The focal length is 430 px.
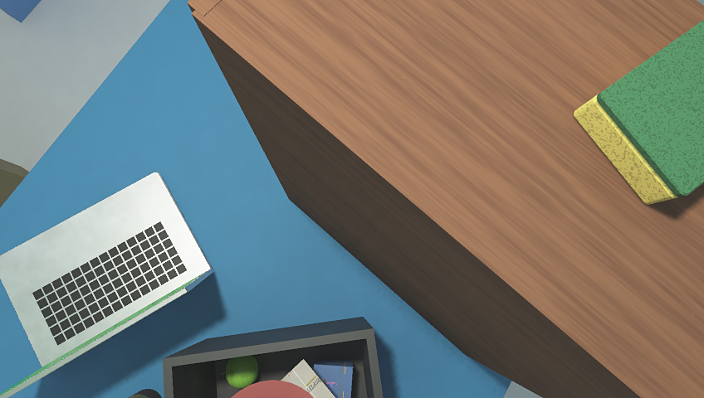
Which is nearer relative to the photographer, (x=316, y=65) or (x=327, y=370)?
(x=316, y=65)

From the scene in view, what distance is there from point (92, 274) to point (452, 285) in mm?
739

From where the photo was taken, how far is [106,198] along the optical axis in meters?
0.853

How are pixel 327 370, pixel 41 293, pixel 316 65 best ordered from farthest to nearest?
pixel 41 293 → pixel 327 370 → pixel 316 65

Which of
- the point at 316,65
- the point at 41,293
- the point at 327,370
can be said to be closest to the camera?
the point at 316,65

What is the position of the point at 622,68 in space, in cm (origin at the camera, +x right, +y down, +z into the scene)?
(17.3, -8.4, 27.7)

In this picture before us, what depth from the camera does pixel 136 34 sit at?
1807 mm

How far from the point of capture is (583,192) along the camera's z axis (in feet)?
0.853

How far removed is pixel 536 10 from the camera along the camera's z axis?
0.925ft

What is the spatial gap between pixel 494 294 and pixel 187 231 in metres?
0.696

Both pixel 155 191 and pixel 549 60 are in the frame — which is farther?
pixel 155 191

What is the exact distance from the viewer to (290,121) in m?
0.311

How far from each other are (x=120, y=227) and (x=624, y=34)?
0.857 meters

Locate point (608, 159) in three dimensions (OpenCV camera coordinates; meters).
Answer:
(0.157, -0.024, 0.265)

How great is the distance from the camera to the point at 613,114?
24.0 cm

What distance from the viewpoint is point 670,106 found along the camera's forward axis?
0.240 m

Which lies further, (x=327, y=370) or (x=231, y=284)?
(x=231, y=284)

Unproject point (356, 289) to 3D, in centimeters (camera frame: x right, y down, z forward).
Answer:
(0.9, 17.9, 85.3)

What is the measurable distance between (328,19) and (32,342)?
0.862 metres

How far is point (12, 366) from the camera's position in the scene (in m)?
0.799

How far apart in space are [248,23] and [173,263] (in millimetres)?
670

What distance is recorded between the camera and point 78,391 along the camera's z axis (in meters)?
0.796

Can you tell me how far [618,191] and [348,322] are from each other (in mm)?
582
